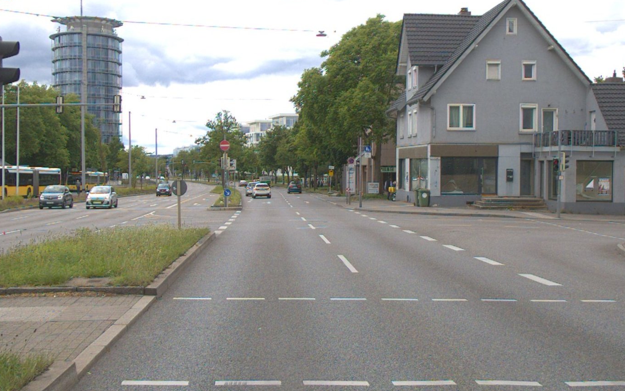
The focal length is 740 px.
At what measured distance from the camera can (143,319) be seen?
8.33 metres

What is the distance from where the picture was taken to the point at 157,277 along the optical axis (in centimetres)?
1057

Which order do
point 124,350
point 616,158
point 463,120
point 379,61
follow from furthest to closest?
1. point 379,61
2. point 463,120
3. point 616,158
4. point 124,350

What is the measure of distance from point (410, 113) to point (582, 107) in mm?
10924

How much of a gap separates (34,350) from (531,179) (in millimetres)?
41789

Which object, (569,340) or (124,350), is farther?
(569,340)

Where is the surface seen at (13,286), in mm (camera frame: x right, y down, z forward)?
(-3996, 1154, 9771)

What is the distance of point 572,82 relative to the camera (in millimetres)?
44424

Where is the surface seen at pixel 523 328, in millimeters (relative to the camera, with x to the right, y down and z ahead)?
(2308, 1388, 8168)

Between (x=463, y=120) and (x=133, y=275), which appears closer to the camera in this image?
(x=133, y=275)

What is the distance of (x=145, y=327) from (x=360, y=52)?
5568 centimetres

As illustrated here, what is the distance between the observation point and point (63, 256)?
459 inches

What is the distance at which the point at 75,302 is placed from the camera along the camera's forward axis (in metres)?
9.04

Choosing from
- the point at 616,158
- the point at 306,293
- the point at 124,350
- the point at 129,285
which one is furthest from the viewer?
the point at 616,158

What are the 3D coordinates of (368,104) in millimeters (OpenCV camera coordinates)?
(4433, -6796, 58033)

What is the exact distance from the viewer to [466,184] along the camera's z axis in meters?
44.5

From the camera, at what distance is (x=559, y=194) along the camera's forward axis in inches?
1478

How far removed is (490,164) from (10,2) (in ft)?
136

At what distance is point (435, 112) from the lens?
4385 centimetres

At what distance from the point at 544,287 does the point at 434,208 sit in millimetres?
29801

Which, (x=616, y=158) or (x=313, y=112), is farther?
(x=313, y=112)

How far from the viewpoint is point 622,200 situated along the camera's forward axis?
40600 mm

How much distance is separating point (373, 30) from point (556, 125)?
21.8 m
